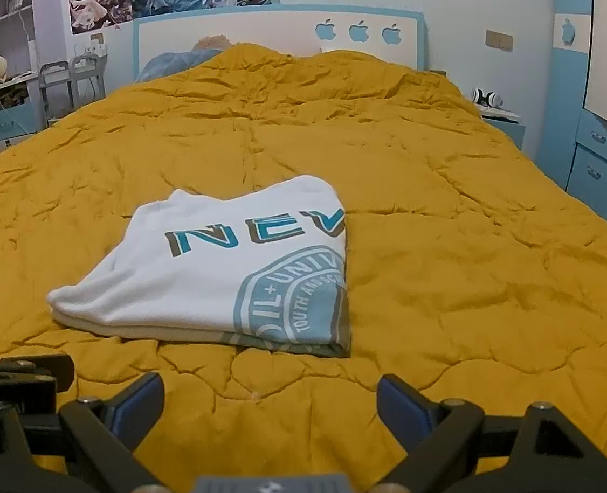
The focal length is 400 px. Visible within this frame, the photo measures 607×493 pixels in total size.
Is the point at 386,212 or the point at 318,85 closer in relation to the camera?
the point at 386,212

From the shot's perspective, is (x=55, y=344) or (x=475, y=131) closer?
(x=55, y=344)

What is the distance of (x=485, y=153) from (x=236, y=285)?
2.540ft

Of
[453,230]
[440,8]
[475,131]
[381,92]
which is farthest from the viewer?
[440,8]

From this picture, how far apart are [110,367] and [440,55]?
7.381ft

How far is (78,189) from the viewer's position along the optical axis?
0.670 metres

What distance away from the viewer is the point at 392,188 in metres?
0.633

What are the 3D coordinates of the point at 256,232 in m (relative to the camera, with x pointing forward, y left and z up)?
(0.432, 0.050, 0.015)

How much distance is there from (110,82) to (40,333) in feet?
7.660

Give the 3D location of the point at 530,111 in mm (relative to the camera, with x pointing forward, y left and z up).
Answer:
(2043, -1358, 829)

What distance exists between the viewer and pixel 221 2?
6.232ft

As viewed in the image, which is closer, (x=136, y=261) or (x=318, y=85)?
(x=136, y=261)

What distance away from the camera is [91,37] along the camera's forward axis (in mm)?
1981

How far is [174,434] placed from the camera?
20.8cm

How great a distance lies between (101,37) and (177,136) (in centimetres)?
162.7

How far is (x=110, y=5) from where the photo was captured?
1.884 metres

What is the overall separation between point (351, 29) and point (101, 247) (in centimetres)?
192.2

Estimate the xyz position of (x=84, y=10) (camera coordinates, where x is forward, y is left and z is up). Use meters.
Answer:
(1.888, 1.280, 1.487)

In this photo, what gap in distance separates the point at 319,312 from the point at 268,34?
6.631 ft

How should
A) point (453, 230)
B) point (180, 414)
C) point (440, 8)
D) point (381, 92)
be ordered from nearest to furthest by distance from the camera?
point (180, 414), point (453, 230), point (381, 92), point (440, 8)

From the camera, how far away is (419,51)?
1.908m

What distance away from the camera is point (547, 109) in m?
1.977

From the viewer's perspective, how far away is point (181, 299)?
0.317 metres
